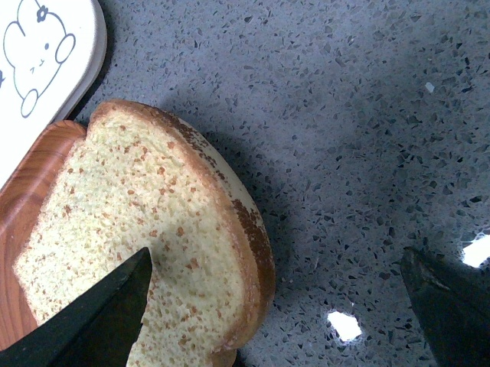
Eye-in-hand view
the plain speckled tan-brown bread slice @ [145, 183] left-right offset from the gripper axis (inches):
1.7 left
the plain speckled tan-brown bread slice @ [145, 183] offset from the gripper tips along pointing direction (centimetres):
1.6
